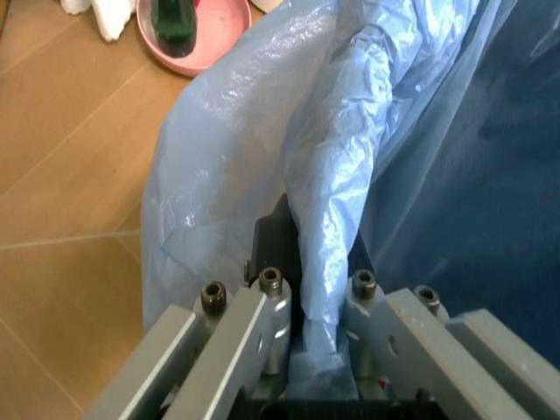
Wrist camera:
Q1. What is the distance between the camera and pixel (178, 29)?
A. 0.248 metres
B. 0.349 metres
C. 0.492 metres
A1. C

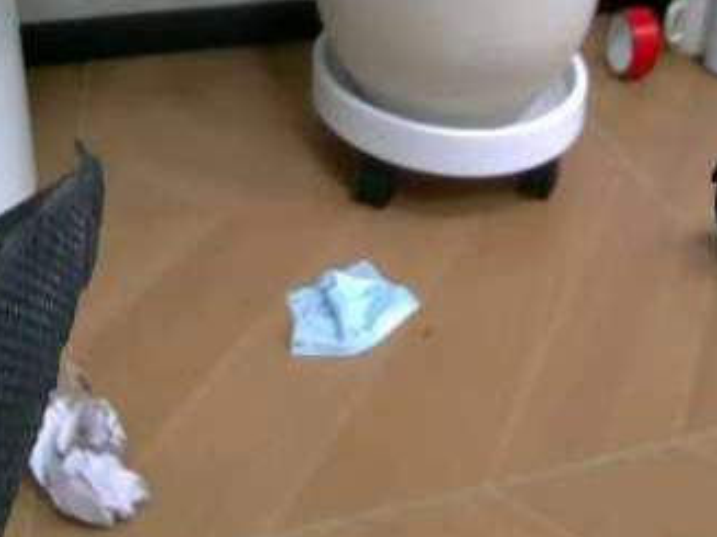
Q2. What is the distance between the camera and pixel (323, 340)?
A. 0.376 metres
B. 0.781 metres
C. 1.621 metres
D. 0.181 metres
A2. B

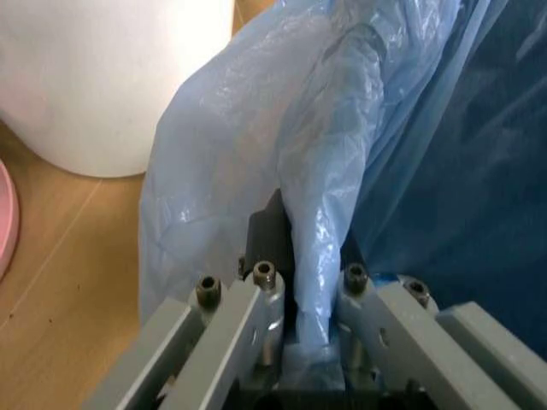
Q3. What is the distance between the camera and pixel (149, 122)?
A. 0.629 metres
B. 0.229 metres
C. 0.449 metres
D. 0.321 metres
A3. D

